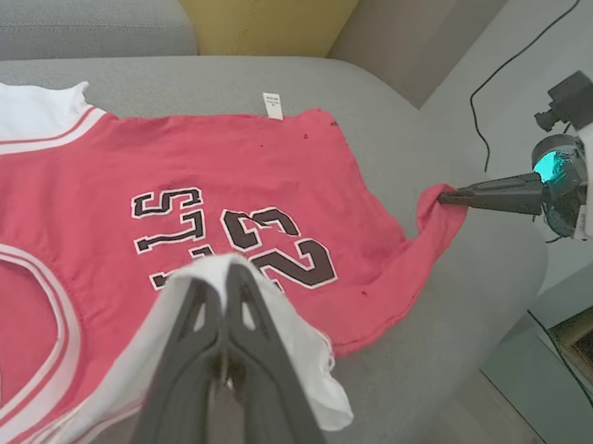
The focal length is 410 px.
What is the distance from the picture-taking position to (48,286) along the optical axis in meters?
0.241

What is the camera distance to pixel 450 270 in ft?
1.660

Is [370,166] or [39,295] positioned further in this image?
[370,166]

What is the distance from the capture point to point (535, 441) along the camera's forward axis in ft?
3.023

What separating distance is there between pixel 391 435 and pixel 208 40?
2.349 feet

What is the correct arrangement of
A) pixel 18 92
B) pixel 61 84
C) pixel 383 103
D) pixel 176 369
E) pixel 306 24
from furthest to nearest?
pixel 306 24, pixel 383 103, pixel 61 84, pixel 18 92, pixel 176 369

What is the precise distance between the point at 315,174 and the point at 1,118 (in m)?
0.307

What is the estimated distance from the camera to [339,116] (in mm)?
599

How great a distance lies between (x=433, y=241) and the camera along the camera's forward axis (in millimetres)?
385

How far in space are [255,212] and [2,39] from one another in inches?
16.21

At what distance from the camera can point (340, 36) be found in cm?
95.7

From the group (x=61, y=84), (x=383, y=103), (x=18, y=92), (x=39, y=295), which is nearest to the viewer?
(x=39, y=295)

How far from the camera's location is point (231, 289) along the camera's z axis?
3.63 inches

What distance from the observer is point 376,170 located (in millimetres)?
547

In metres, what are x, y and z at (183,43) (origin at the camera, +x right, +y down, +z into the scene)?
(-0.194, -0.310, 0.701)

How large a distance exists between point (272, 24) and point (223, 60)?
206 millimetres

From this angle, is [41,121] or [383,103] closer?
[41,121]

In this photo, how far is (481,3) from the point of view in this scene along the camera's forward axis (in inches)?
34.90

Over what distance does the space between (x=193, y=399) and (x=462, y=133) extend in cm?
114.4

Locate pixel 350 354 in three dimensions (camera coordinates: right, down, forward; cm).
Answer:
(4.4, 11.1, 35.1)

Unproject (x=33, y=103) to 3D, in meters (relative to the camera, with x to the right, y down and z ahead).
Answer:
(-0.234, -0.108, 0.338)

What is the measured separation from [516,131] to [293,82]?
65.2 cm
